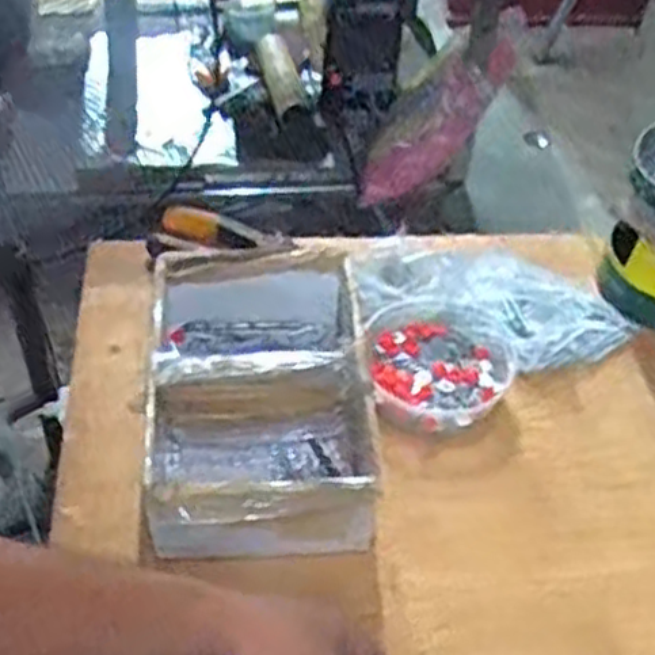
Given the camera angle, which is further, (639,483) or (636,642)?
(639,483)

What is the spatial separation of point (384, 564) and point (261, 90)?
147.2cm

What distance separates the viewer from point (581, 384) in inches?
29.24

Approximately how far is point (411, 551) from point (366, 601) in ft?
0.163

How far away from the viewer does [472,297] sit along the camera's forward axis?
77.1 centimetres

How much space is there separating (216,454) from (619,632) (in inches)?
11.49

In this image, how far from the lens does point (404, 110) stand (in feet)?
6.068

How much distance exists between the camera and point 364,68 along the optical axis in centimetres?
191.8

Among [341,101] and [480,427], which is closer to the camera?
[480,427]

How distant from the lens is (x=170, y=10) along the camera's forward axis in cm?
208.6

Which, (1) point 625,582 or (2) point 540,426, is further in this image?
(2) point 540,426

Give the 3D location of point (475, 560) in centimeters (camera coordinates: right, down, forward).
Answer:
(9.9, 15.6, 63.6)

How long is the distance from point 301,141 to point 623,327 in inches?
49.90

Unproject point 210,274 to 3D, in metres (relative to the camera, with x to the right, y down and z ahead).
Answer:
(-0.088, -0.040, 0.718)

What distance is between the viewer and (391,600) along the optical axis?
2.004ft

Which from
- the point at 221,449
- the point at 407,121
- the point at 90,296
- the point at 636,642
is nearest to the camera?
the point at 636,642

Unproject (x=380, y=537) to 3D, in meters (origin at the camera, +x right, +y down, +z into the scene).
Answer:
(0.036, 0.141, 0.637)

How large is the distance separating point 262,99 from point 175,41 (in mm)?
264

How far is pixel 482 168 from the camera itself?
2292 mm

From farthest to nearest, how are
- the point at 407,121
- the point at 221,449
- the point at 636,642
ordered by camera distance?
the point at 407,121 > the point at 221,449 > the point at 636,642

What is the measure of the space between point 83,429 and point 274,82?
1.371 metres

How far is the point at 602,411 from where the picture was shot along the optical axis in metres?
0.727

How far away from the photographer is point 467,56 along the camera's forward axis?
166.7 centimetres
